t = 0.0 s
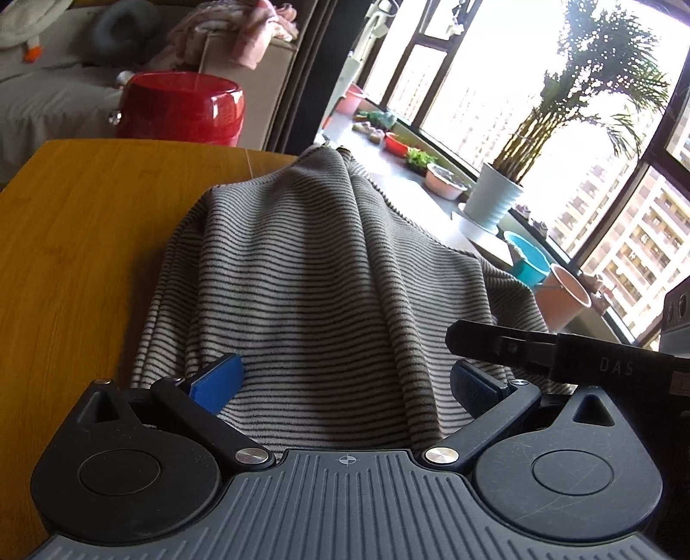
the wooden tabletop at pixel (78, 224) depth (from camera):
173 mm
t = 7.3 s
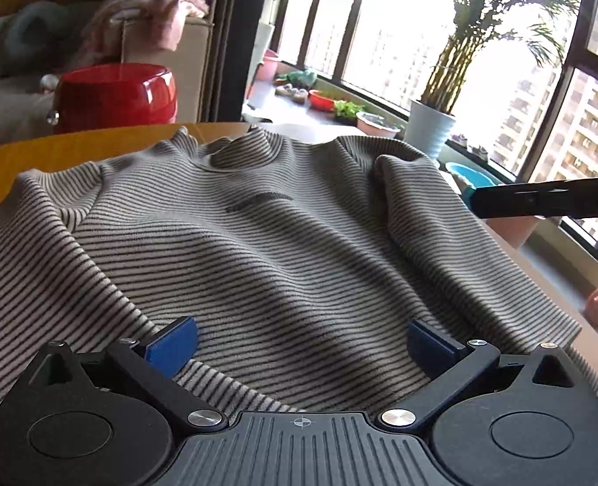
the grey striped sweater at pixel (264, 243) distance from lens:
207 mm
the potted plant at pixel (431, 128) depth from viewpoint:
1747 mm
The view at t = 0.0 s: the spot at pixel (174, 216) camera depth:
220 mm
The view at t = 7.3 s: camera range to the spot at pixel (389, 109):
2368 mm
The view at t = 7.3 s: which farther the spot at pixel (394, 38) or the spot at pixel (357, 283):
The spot at pixel (394, 38)
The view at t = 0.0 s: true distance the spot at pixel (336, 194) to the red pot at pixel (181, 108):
386 mm
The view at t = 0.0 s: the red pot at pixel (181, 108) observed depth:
405 mm
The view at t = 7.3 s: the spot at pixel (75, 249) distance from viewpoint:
126 mm
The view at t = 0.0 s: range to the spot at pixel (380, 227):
210 mm
